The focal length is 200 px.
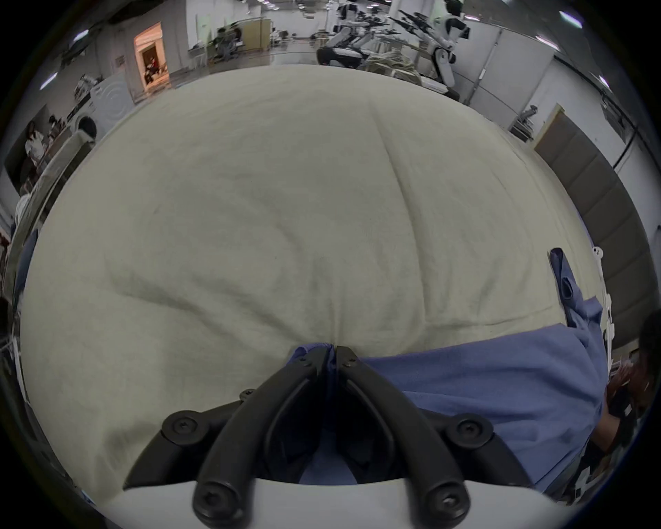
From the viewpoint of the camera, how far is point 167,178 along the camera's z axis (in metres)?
0.137

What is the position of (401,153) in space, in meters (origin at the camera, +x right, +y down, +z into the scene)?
(0.077, -0.121, 0.181)

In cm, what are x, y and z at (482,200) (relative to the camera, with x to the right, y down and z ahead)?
(17.3, -7.3, 17.0)

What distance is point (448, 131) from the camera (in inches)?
9.77

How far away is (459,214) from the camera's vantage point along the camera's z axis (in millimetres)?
153

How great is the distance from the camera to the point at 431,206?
150mm

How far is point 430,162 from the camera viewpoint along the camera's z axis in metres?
0.182

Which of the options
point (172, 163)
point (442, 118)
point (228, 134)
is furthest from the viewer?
point (442, 118)

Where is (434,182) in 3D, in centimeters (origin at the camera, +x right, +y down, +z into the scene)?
(10.4, -8.3, 16.7)

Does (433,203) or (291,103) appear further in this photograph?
(291,103)

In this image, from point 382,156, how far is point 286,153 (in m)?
0.093

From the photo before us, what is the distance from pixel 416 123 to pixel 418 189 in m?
0.181

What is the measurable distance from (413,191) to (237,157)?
6.47 inches

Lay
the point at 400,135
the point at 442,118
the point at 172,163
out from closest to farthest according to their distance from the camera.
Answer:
the point at 172,163, the point at 400,135, the point at 442,118

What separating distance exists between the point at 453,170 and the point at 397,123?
106mm

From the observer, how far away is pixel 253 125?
18.0 centimetres

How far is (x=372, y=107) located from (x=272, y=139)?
0.612 ft

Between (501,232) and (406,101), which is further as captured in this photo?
(406,101)

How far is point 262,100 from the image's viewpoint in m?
0.221

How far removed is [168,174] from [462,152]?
37.8cm

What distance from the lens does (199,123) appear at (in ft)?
0.612

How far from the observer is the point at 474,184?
183 millimetres

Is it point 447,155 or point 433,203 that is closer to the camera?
point 433,203
